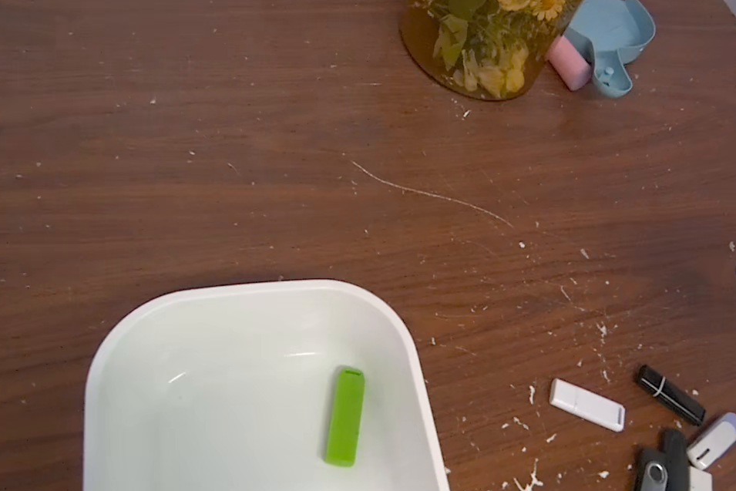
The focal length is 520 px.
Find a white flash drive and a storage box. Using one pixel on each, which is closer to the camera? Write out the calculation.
White flash drive: at (587, 406), depth ≈ 37.7 cm
Storage box: at (109, 456), depth ≈ 26.1 cm
Comparison: 26.1 < 37.7
Answer: storage box
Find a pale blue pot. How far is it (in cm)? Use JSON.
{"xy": [614, 40], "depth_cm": 54.4}
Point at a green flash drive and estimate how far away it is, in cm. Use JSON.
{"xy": [344, 414], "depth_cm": 32.5}
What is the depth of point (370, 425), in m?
0.33
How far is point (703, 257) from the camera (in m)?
0.48
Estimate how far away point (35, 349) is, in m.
0.30
